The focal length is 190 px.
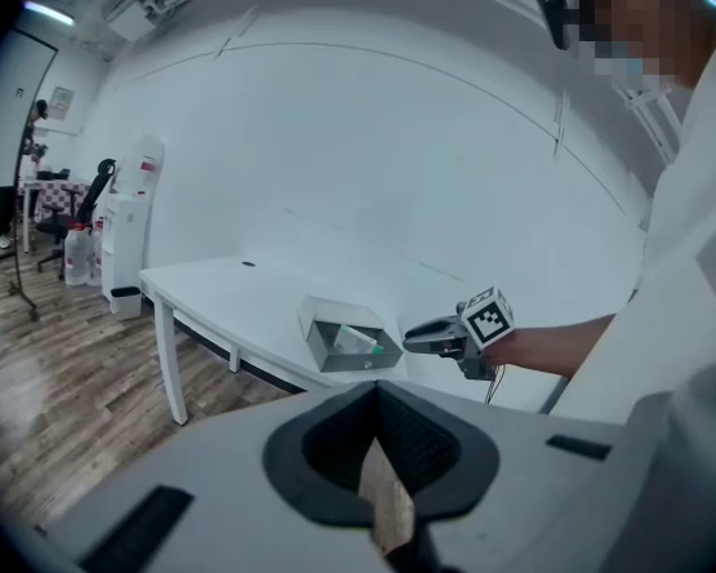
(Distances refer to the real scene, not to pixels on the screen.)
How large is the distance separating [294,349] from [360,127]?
40.04 inches

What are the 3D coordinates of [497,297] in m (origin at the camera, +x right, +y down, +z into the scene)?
(0.209, 0.017, 0.250)

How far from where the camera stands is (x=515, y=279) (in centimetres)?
85.5

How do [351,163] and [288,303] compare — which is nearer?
[288,303]

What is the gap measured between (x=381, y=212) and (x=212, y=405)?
132.4cm

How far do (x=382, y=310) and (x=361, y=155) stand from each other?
768 mm

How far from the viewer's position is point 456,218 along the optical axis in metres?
0.841

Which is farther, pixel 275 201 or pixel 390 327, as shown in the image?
pixel 275 201

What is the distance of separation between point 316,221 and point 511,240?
1.003 m

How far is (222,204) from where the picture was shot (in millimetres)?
948

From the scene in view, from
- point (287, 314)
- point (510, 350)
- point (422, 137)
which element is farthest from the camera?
point (422, 137)

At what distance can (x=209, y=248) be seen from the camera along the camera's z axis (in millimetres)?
1005

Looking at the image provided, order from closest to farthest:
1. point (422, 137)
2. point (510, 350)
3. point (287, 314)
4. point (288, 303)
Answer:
1. point (510, 350)
2. point (287, 314)
3. point (288, 303)
4. point (422, 137)

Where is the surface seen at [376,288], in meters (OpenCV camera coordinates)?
(0.088, 0.009, 0.947)

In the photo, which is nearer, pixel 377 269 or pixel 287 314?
pixel 287 314

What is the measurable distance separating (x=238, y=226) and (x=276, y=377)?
92.3 cm

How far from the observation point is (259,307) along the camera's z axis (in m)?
0.571

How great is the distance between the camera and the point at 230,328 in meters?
0.426

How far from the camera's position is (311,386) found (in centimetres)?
110.6

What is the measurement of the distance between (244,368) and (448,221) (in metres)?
1.482

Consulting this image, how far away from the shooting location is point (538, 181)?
0.737 m

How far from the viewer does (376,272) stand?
3.060 ft

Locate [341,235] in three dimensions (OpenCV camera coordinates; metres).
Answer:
(-0.082, -0.246, 0.918)
